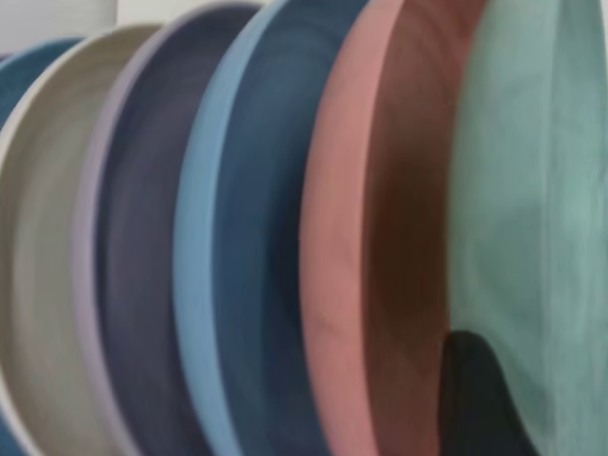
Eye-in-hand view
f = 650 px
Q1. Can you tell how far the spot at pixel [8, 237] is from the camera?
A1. Approximately 0.221 metres

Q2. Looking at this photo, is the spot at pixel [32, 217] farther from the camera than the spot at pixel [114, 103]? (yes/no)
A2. Yes

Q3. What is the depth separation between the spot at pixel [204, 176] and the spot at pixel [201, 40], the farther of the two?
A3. Approximately 0.056 metres

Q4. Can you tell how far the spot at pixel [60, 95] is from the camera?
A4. Approximately 0.237 metres

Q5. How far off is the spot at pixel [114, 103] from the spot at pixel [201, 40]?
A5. Approximately 0.047 metres

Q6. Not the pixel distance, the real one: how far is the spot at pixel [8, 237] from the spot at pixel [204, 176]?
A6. Approximately 0.089 metres

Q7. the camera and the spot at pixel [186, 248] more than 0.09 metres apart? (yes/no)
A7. Yes

